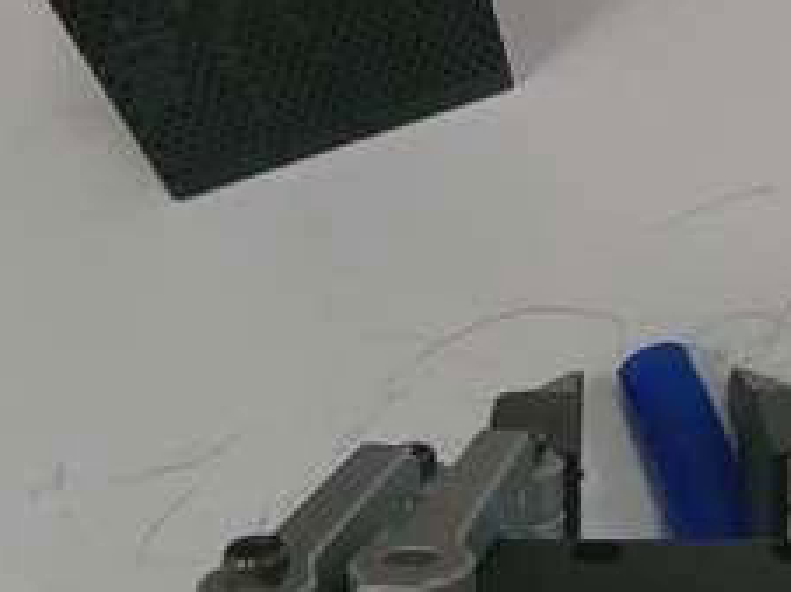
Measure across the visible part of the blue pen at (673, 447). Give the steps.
Real span ~ 1.4 cm
Endpoints: (641, 459), (727, 429)
Apparent span = sqrt((727 - 641)**2 + (459 - 429)**2) = 91 px
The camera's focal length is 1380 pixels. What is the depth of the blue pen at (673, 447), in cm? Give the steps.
Distance from the camera = focal length * real span / apparent span = 1380 * 1.4 / 91 = 21.2 cm
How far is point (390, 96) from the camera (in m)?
0.266
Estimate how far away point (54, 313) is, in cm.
25.7
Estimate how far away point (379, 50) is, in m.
0.257
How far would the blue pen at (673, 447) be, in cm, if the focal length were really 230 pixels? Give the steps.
Distance from the camera = focal length * real span / apparent span = 230 * 1.4 / 91 = 3.5 cm
